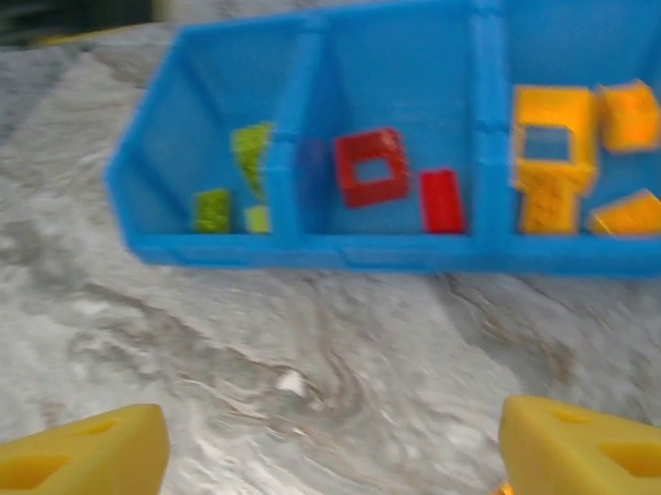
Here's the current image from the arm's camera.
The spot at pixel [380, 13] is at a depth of 41.7 cm.
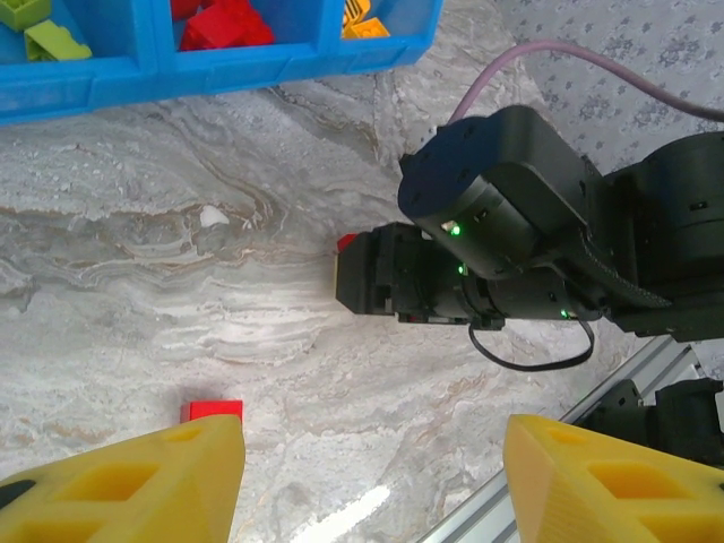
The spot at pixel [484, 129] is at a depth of 19.1 cm.
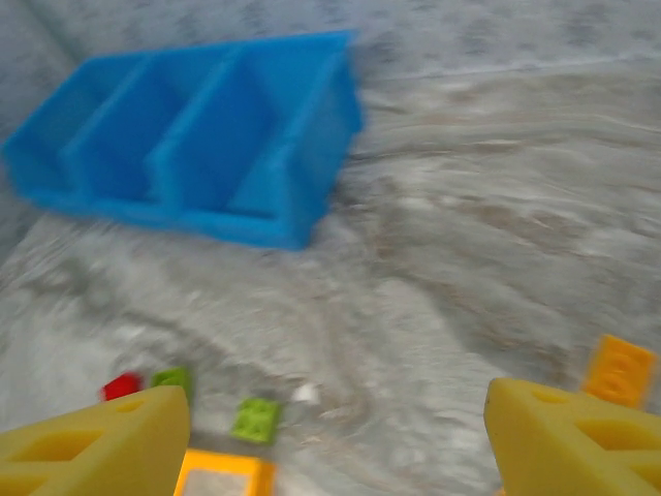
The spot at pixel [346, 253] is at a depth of 41.5 cm.
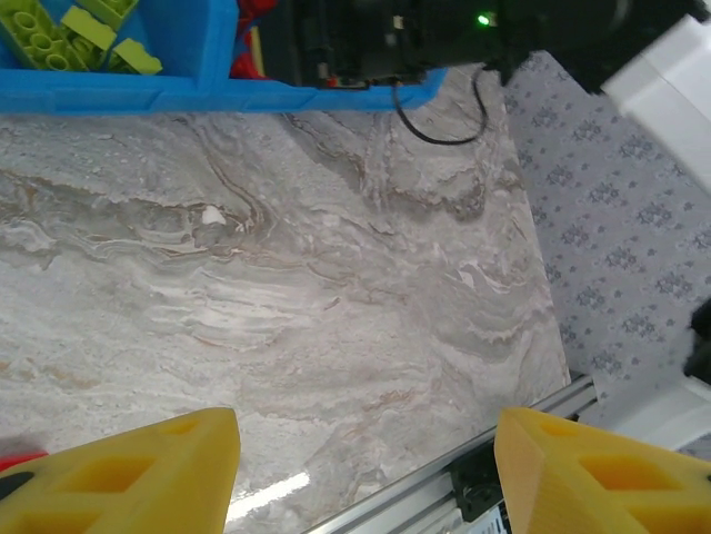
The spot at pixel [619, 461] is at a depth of 6.9 cm.
